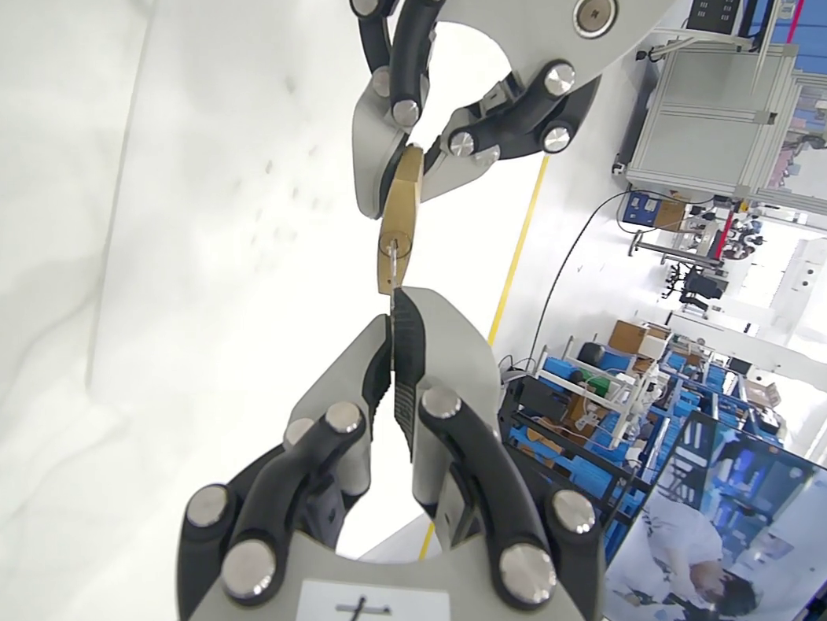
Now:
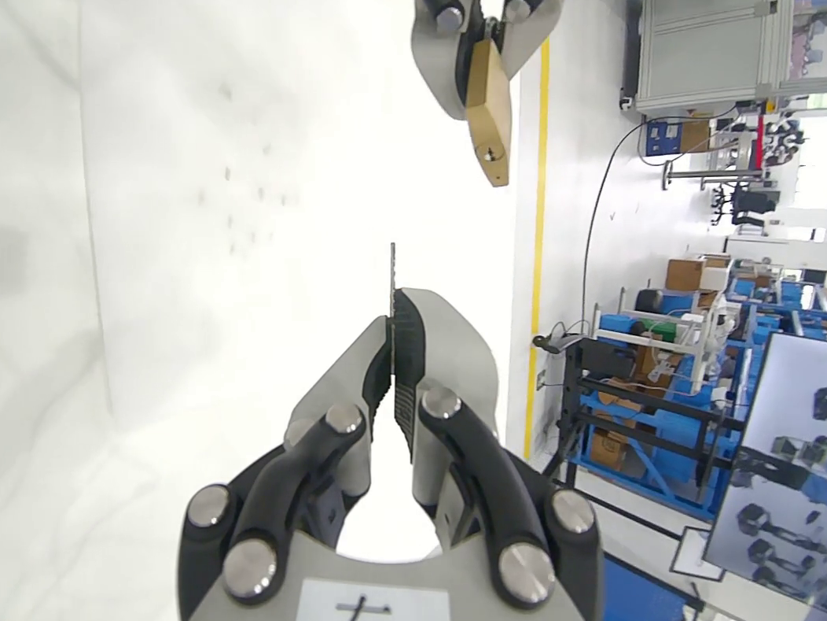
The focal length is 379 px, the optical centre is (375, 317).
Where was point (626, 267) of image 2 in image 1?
[579, 319]
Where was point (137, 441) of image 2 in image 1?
[111, 415]
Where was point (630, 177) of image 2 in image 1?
[604, 237]
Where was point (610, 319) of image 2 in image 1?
[554, 362]
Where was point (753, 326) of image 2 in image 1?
[676, 398]
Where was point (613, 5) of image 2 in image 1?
[632, 74]
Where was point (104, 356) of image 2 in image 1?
[99, 324]
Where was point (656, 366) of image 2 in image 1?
[584, 415]
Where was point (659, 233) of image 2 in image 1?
[615, 294]
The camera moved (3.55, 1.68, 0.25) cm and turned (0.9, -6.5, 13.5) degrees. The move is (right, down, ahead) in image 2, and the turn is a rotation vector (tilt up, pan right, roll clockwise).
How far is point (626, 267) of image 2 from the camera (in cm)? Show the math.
Same point in image 1: (579, 319)
Lens distortion: small
With the camera's turn undone = (579, 319) rotated by (-0.9, 6.5, -13.5) degrees = (633, 269)
Parallax in x = 633 - 626 = 7 px, too small to triangulate
Depth ~ 312.0 cm
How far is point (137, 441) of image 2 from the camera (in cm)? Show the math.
Same point in image 1: (111, 415)
Lens distortion: too large to triangulate
Depth ~ 23.4 cm
